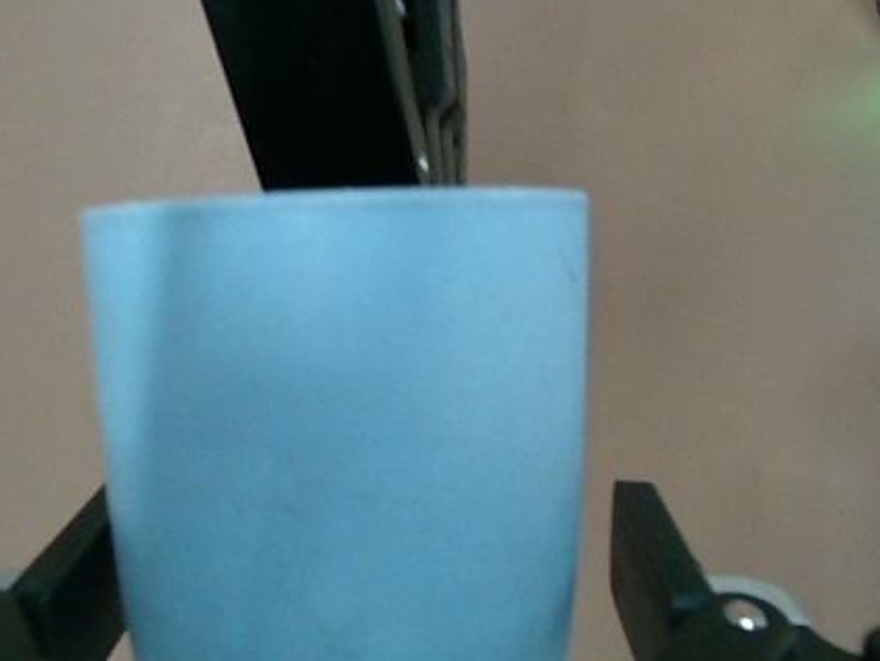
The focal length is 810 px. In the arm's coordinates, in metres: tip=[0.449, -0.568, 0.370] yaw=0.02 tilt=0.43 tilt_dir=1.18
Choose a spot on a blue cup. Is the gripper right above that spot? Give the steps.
Blue cup: pixel (343, 373)
Where the gripper would land: (380, 531)
Error right in the picture ≈ -0.013 m
Error up in the picture ≈ 0.022 m
Picture right, in the arm's axes = (cos(yaw), sin(yaw)) = (cos(0.02), sin(0.02)) = (1.000, 0.020)
Picture up, in the arm's axes = (-sin(yaw), cos(yaw)) = (-0.020, 1.000)
Move = error right × picture right + error up × picture up = -0.013 × (1.000, 0.020) + 0.022 × (-0.020, 1.000) = (-0.013, 0.022) m
New position = tip + move = (0.449, -0.568) + (-0.013, 0.022) = (0.436, -0.546) m
Length of the move = √((-0.013)² + 0.022²) = 0.026 m
Lined up (within 0.02 m)? 0.026 ≥ 0.02, so no
